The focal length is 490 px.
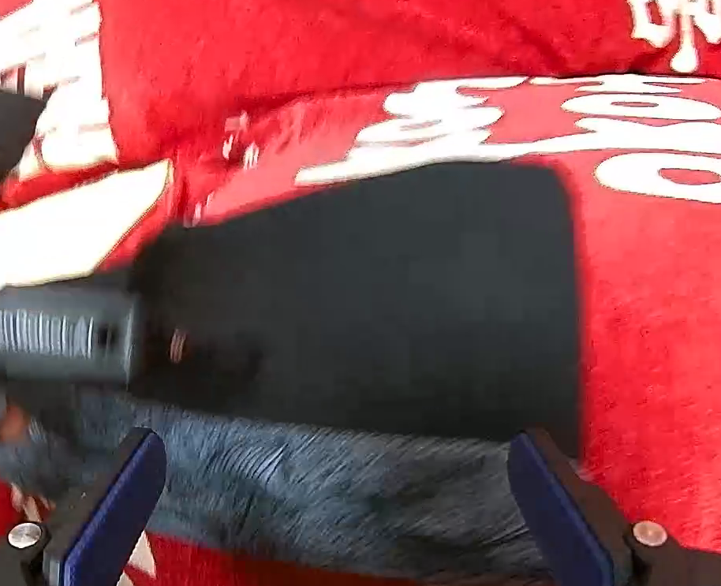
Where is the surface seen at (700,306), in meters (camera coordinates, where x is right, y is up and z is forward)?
(0.152, -0.005, 0.179)

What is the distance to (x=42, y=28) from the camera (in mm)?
550

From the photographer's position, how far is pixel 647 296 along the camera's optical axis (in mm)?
194

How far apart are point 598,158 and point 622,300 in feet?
0.44

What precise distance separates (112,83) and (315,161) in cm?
36.4

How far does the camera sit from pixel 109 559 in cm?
7.3

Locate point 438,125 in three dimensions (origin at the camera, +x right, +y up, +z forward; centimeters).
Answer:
(7.1, 15.0, 41.6)

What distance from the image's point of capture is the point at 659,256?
207 millimetres

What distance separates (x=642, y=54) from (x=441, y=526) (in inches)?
19.28

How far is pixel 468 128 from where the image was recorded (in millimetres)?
388

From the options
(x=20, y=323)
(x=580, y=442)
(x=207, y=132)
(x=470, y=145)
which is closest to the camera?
(x=20, y=323)

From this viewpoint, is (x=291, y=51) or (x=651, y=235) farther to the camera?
(x=291, y=51)

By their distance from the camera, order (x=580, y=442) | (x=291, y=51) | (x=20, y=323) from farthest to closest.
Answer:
(x=291, y=51), (x=580, y=442), (x=20, y=323)

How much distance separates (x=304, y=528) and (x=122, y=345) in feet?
0.30

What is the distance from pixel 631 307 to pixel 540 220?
5.7 cm

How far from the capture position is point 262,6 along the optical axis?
0.47m

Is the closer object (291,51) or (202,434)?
(202,434)

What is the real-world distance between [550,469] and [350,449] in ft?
0.23

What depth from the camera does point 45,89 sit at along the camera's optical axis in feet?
1.93

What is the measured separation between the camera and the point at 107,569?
0.236 feet

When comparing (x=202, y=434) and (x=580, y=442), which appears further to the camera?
(x=202, y=434)

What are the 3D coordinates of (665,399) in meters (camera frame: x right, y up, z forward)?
(0.118, -0.040, 0.158)

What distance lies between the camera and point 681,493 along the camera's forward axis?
13.1 centimetres
